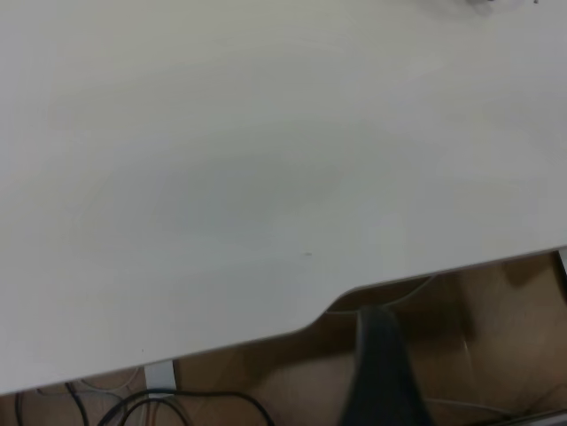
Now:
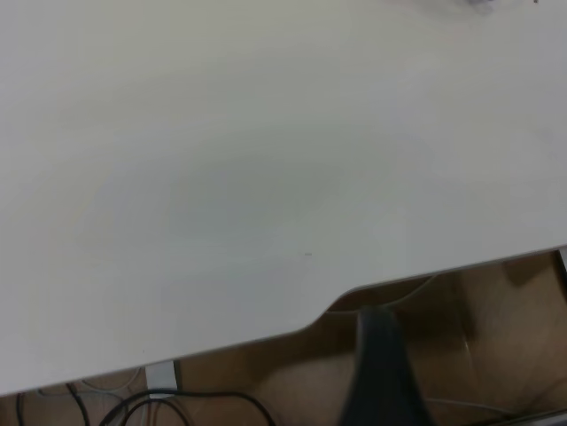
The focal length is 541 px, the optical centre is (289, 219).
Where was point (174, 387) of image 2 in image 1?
[173, 387]
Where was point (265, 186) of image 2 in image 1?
[265, 186]
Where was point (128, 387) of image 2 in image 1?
[127, 387]
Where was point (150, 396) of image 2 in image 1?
[149, 395]
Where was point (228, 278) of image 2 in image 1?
[227, 277]
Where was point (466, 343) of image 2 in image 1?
[465, 343]
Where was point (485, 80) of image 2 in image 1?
[486, 80]
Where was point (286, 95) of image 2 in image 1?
[286, 94]
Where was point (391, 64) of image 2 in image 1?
[391, 63]
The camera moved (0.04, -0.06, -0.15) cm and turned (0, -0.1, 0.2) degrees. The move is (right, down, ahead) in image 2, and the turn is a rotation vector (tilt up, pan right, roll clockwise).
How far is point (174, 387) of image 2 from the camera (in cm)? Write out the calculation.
Same point in image 1: (173, 387)
Lens distortion: small
Without the rotation = (173, 387) rotated by (0, 0.1, -0.2) degrees = (175, 387)
Shift in x = 175 - 174 = 1 px, too small to triangulate
Depth by eye: about 127.2 cm
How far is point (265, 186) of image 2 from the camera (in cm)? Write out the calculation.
Same point in image 1: (265, 186)
Lens distortion: small
Without the rotation = (265, 186) rotated by (0, 0.1, -0.2) degrees = (266, 186)
Shift in x = 266 - 265 = 1 px, too small to triangulate
Depth by eye: about 49.4 cm
